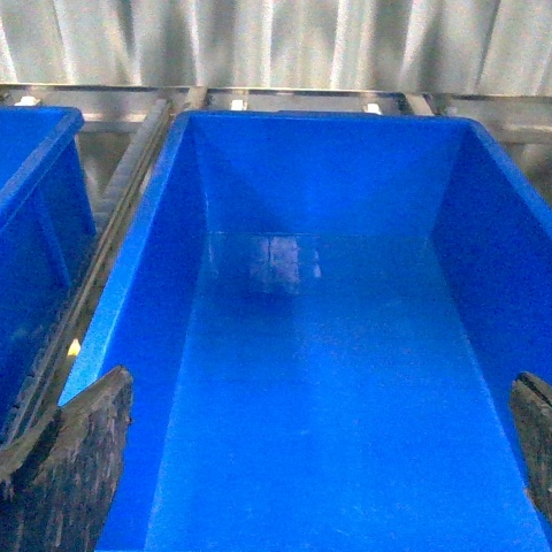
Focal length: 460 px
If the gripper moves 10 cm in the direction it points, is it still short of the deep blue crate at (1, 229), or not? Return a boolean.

true

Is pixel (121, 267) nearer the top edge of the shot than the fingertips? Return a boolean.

True.

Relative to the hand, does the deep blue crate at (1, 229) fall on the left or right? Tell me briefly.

Left, as far as I can tell.

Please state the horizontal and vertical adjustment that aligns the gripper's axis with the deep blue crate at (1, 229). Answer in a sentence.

Shift 23.0 cm left and 7.9 cm down.

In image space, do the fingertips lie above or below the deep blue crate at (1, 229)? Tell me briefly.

The fingertips appear below the deep blue crate at (1, 229) in the picture.

